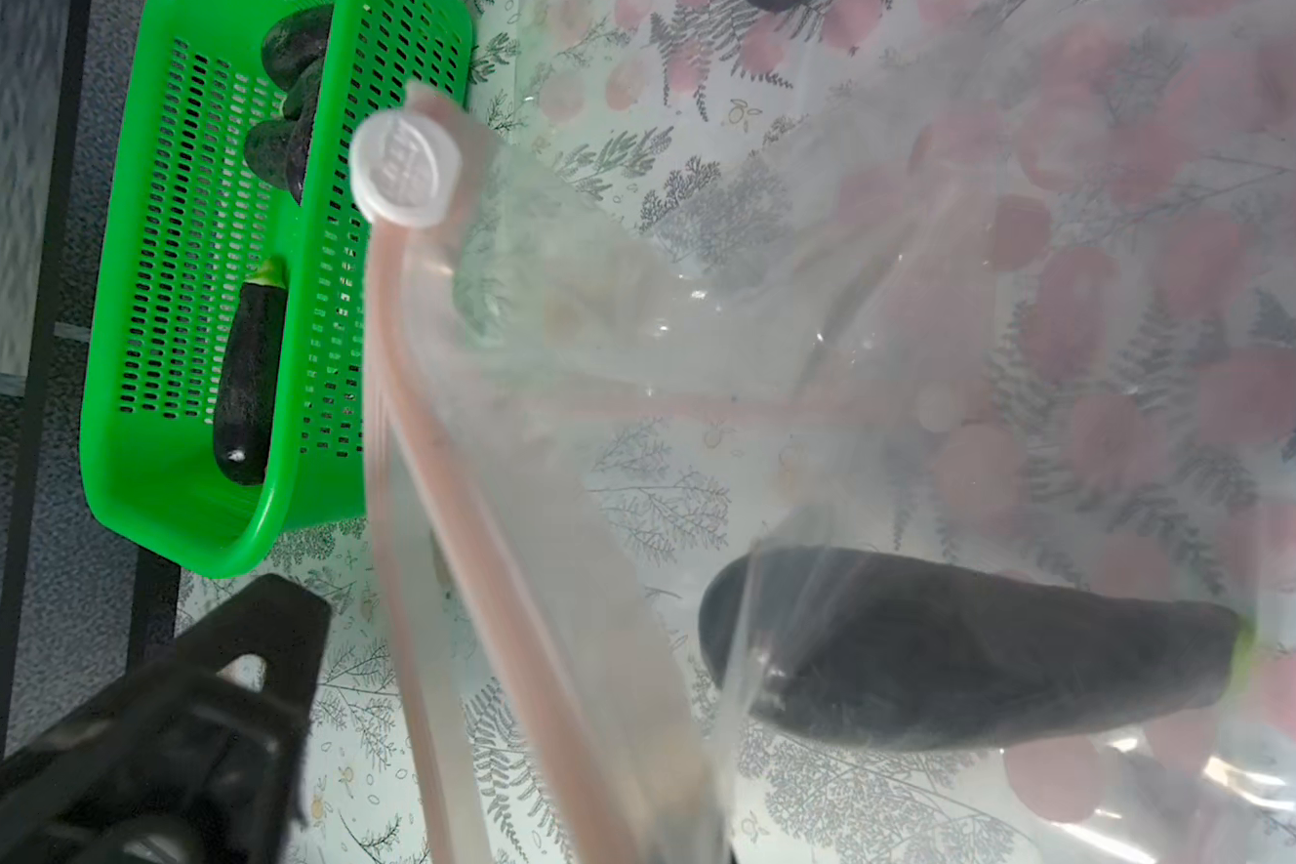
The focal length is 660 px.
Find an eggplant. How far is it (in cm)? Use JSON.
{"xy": [255, 341], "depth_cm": 46.0}
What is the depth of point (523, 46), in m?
0.388
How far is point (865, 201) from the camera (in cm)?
26.8
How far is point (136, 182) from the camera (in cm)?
44.2
